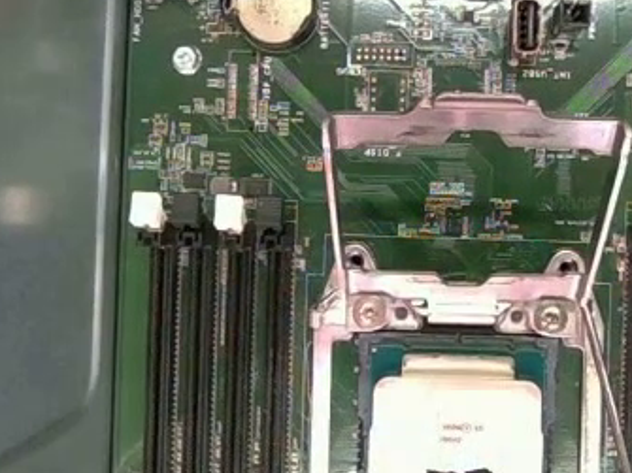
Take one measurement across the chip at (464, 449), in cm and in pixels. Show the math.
Real span ≈ 4.5 cm
Opposite edges: (366, 449), (544, 449)
Span in pixels = 544 − 366 = 178 px
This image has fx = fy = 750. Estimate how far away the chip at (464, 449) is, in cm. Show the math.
Depth = focal length × real span / span in pixels = 750 × 4.5 / 178 = 19.0 cm
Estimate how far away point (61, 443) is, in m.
0.173
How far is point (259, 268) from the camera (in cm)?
19.4
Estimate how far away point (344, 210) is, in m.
0.197
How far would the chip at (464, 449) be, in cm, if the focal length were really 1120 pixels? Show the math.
Depth = focal length × real span / span in pixels = 1120 × 4.5 / 178 = 28.3 cm
